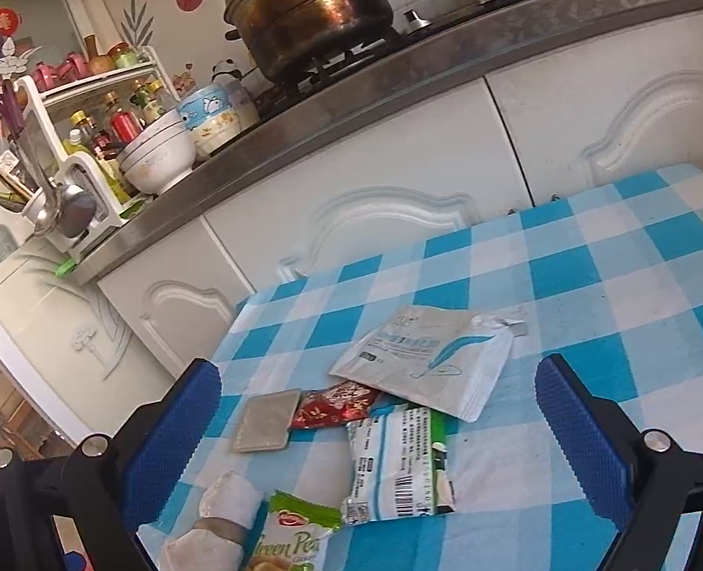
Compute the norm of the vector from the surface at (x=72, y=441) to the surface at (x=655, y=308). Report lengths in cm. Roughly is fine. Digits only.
95
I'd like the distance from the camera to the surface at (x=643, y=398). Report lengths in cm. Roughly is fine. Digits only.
17
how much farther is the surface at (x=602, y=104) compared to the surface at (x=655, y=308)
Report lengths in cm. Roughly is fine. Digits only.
10
